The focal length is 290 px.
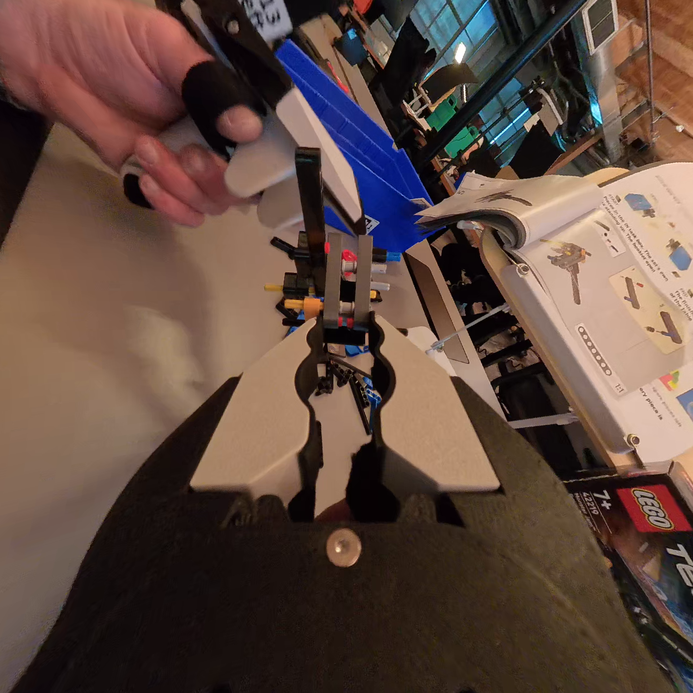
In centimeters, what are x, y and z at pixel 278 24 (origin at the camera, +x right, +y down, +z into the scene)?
(-4.5, -21.3, 19.2)

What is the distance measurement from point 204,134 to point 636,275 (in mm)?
428

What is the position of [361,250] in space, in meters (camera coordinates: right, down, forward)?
(0.008, -0.051, 0.153)

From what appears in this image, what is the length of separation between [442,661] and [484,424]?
51 mm

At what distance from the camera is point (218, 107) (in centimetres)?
14.3

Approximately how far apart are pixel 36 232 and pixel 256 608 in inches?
9.95

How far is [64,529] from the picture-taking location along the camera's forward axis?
135 millimetres

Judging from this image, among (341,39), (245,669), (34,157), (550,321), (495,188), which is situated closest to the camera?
(245,669)

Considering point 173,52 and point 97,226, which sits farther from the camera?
point 97,226

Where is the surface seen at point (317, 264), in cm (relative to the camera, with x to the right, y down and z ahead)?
(-1.5, -4.3, 15.2)

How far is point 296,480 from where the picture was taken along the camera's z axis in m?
0.071

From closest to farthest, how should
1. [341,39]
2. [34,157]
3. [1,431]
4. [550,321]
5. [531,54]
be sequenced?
[1,431] → [34,157] → [550,321] → [531,54] → [341,39]

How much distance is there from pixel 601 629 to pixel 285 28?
30.8 cm

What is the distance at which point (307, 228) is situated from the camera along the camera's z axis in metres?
0.136

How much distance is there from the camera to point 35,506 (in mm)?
132

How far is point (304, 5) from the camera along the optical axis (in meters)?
0.186

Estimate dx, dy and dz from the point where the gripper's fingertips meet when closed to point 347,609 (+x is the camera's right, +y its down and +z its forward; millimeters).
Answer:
(0, 53, -110)

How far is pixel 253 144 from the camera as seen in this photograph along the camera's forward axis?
15.6 cm

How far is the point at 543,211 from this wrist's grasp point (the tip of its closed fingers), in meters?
0.280

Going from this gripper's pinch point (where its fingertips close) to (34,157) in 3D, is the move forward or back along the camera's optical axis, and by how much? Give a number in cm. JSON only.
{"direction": "forward", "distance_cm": 4.1}

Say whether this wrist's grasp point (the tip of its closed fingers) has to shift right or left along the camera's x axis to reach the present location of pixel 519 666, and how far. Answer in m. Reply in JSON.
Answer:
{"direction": "right", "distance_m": 0.022}

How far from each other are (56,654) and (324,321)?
121mm

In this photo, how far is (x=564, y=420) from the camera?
0.325 metres

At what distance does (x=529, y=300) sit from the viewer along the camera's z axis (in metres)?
0.304

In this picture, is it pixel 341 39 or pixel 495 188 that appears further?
pixel 341 39

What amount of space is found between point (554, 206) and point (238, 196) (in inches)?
12.59
